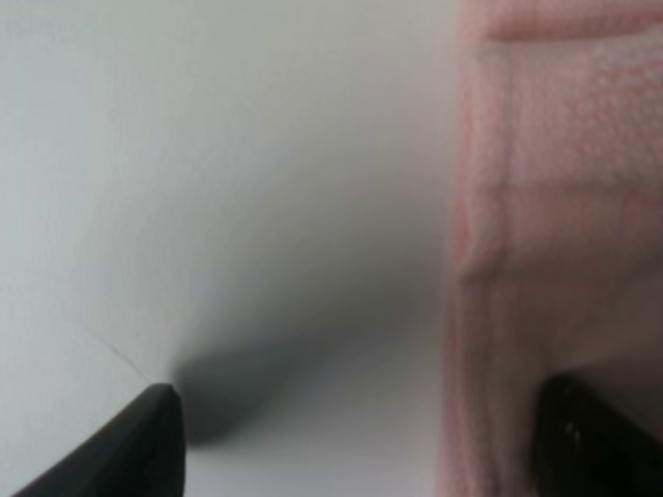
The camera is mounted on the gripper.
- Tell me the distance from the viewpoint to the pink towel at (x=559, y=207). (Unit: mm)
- 116 mm.
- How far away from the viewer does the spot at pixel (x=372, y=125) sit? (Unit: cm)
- 11.2 cm.
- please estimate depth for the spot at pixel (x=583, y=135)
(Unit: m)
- 0.113 m.
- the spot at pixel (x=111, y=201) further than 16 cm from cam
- No.
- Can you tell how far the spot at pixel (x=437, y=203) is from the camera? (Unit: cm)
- 11.6 cm.
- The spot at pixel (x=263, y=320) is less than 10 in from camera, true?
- Yes.
